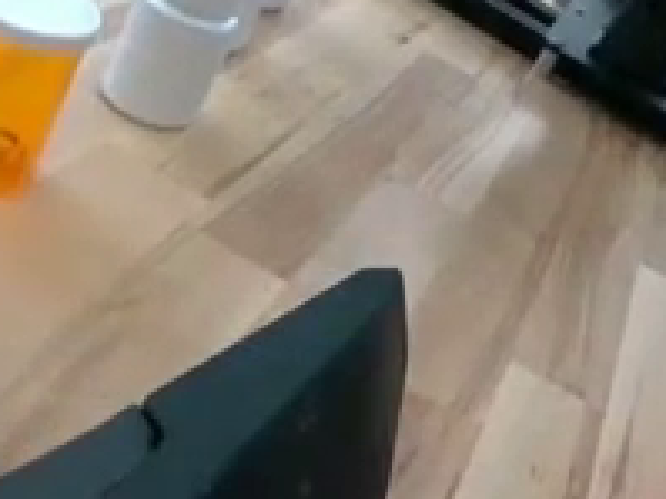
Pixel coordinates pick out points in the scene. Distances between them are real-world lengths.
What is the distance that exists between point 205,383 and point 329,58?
1.732 ft

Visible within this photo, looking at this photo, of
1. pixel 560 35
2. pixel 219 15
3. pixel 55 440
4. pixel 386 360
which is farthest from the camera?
pixel 560 35

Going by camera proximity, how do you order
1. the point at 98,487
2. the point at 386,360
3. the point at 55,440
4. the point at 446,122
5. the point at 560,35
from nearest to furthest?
the point at 98,487
the point at 386,360
the point at 55,440
the point at 446,122
the point at 560,35

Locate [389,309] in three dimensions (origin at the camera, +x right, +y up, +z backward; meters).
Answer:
(0.006, -0.005, -0.101)

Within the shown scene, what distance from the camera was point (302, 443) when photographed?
82 mm

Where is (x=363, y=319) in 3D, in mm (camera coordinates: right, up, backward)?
(3, -6, -96)

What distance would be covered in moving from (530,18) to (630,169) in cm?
16.3

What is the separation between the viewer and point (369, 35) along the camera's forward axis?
25.60 inches

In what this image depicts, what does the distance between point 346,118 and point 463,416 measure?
7.89 inches

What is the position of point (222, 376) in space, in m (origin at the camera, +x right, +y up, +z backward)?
(-0.008, -0.009, -0.086)

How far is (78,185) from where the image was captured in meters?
0.42

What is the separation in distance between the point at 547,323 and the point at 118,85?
203 mm

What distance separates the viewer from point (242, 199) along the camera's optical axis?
1.488 feet

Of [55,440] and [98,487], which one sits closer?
[98,487]

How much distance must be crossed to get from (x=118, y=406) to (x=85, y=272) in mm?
59

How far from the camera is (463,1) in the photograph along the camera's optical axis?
74.8 centimetres

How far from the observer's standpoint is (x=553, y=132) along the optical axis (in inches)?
25.52

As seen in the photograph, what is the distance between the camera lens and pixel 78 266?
383mm

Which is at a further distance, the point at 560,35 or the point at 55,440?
the point at 560,35

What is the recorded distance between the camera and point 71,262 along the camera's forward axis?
38.3 centimetres

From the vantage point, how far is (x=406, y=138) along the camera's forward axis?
1.831 feet

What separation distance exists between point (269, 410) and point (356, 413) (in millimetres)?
17
